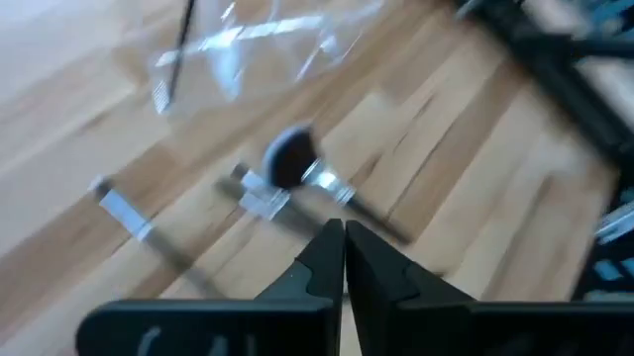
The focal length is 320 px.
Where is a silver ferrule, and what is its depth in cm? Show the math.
Pixel: (320, 177)
Opposite edges: (309, 168), (348, 200)
Size in the image = sqrt((348 - 309)**2 + (200 - 168)**2) = 50 px
True size ~ 4.6 cm
Depth = focal length * true size / size in the image = 320 * 4.6 / 50 = 29.4 cm
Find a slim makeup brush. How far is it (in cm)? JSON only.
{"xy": [295, 168], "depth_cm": 28.4}
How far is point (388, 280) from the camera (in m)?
0.066
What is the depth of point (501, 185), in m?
0.362
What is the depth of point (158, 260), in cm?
23.2
